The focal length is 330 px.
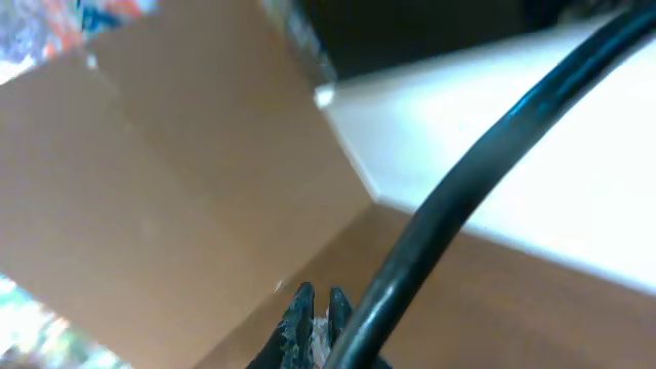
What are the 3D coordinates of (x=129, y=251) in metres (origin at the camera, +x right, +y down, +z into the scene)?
(-0.448, 0.157, 0.758)

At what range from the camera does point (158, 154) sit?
757mm

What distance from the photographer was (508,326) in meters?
0.538

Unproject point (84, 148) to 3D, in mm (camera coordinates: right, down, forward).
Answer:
(-504, -73, 690)

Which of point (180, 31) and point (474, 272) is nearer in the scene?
point (474, 272)

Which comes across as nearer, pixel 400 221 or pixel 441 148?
pixel 441 148

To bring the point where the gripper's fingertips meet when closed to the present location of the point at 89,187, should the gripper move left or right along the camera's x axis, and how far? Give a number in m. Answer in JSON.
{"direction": "left", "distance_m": 0.502}

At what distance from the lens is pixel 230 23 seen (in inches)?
31.17

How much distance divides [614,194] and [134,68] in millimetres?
886

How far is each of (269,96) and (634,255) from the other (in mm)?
779

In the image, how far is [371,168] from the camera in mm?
1006

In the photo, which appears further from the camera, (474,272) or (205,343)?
(205,343)

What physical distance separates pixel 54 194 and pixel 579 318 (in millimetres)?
971

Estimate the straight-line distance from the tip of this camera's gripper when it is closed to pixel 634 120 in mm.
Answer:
456

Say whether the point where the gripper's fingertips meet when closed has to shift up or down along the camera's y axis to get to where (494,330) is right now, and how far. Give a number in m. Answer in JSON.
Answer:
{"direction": "down", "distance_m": 0.209}

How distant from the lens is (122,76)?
703 mm

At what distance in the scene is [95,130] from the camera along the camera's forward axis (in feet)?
2.278

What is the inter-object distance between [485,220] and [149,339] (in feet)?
2.736

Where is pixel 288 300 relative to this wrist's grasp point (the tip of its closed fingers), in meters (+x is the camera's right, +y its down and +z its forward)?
(-0.097, 0.278, 0.787)

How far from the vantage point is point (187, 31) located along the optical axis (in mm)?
751

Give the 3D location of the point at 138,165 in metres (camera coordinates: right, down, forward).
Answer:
(-0.417, -0.039, 0.742)

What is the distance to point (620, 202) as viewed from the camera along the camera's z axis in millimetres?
449

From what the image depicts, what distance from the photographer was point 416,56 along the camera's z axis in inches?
23.90

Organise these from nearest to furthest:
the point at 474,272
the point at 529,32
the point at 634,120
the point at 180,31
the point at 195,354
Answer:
the point at 634,120
the point at 529,32
the point at 474,272
the point at 180,31
the point at 195,354

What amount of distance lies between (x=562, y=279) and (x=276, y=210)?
0.647m

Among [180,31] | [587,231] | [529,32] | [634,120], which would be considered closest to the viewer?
[634,120]

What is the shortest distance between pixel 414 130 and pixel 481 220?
24.7cm
